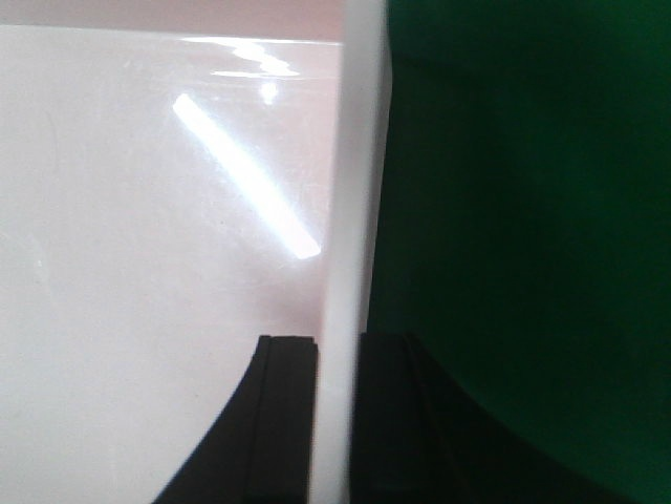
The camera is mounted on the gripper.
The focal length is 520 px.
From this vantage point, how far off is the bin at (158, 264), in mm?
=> 201mm
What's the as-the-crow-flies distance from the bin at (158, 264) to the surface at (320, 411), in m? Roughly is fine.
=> 0.13m
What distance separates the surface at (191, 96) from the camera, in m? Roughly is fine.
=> 0.19m
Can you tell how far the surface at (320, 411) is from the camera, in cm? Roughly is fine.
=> 9cm
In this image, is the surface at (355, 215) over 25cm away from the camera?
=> no
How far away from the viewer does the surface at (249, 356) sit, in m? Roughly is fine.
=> 0.20m
